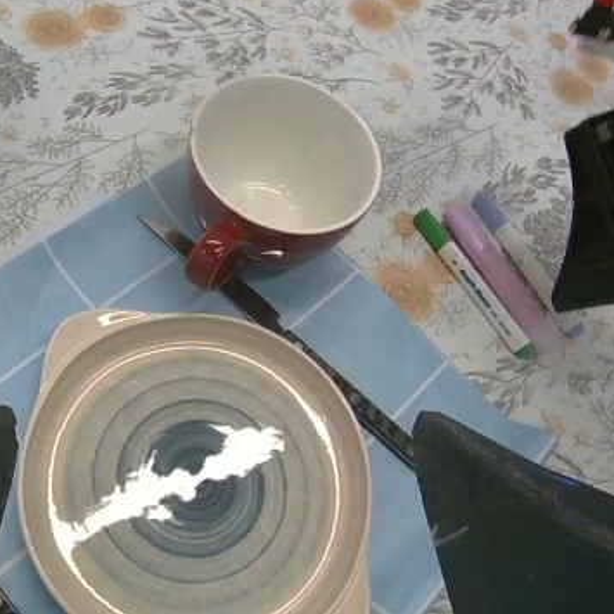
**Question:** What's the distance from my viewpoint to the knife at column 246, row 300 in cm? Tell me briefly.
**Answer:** About 42.1 cm.

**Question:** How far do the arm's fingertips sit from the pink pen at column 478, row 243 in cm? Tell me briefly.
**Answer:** 36.4 cm.

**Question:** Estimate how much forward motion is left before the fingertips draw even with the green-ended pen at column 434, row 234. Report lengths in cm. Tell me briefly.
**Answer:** Approx. 27.6 cm.

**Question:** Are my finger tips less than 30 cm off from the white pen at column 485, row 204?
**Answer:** Nope.

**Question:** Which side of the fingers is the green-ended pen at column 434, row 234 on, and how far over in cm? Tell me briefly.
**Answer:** 14.8 cm right, roughly.

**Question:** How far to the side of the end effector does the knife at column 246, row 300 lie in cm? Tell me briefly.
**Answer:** Best guess: 1.6 cm right.

